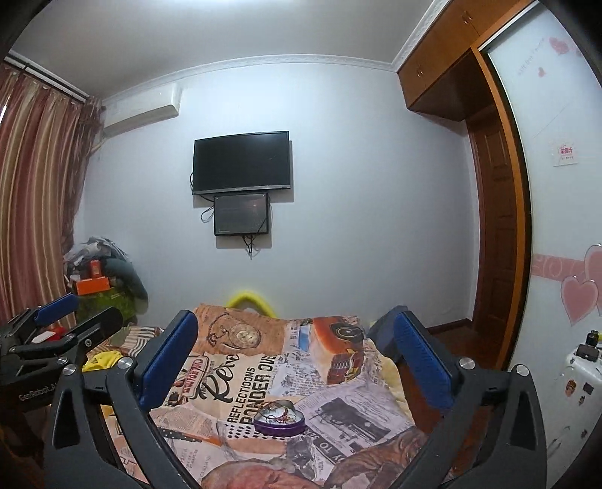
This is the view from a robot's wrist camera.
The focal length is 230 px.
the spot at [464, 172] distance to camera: 5.5 ft
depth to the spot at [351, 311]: 5.7 ft
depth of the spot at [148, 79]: 4.9 ft
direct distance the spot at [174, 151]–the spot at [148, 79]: 3.2 ft
